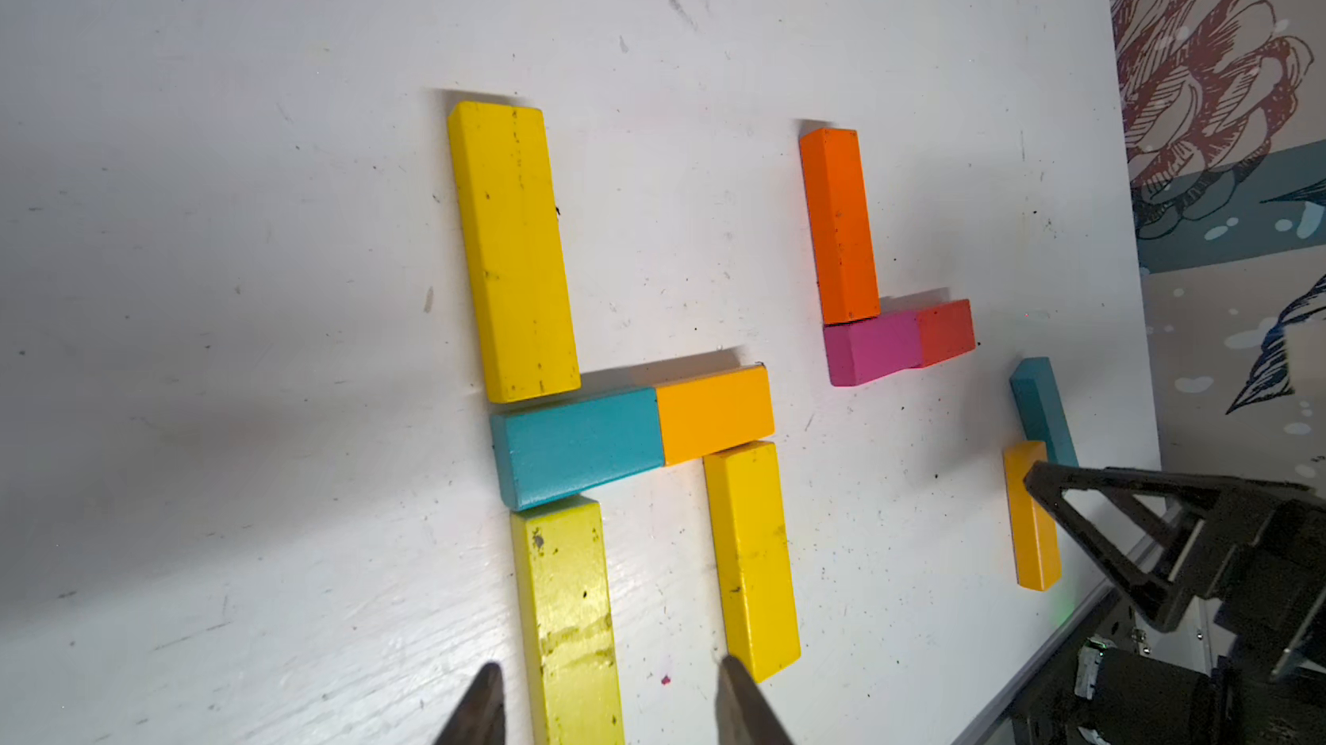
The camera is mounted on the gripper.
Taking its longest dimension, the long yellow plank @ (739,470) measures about 9.2 cm.
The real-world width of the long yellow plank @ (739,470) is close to 3.2 cm.
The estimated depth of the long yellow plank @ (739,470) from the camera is 22.0 cm.
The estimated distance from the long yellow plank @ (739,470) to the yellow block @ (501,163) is 14.2 cm.
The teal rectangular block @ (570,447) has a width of 2.8 cm.
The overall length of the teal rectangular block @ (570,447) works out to 6.1 cm.
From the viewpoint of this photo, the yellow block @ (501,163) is 17.3 cm away.
